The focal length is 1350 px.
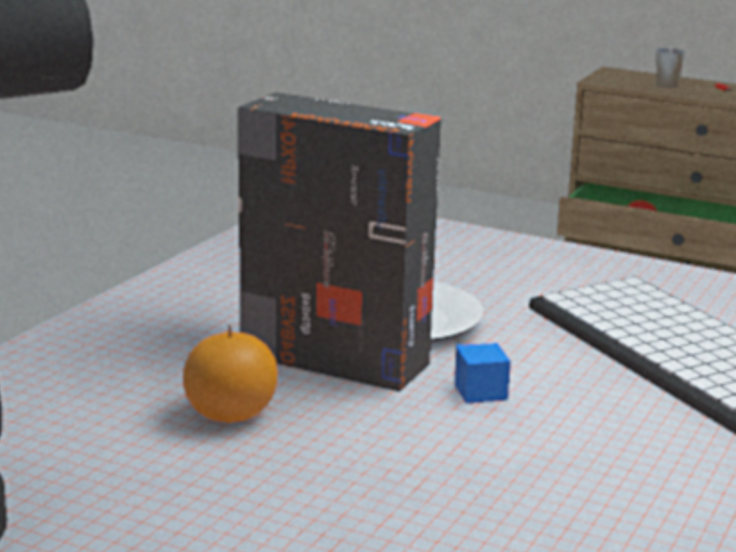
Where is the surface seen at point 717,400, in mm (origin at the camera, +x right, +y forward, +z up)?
(281, 1071, -100)

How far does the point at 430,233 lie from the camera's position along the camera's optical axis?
1.10m

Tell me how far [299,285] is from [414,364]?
0.377 ft

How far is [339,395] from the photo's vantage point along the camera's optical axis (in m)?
1.10

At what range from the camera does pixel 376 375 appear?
43.75 inches

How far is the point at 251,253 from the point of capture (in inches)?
44.44

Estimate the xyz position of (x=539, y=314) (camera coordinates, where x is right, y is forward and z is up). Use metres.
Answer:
(0.161, 1.262, -0.036)

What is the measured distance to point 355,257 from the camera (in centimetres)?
108.4

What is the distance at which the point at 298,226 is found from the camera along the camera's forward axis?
110.0 cm

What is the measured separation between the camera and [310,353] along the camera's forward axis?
1134 millimetres

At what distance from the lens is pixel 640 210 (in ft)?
9.54
